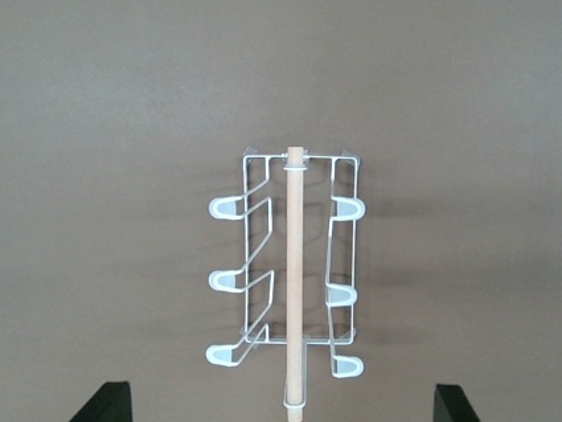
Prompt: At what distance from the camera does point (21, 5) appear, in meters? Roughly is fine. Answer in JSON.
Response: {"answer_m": 0.61}

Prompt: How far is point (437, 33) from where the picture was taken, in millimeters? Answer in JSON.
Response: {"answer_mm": 575}

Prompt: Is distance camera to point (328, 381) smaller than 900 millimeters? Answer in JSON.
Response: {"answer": true}

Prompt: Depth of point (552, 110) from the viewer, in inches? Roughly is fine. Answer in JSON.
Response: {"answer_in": 23}

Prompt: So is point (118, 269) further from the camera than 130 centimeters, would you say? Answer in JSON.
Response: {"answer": false}

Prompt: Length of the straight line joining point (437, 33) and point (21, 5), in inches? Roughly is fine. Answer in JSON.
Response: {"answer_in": 19}

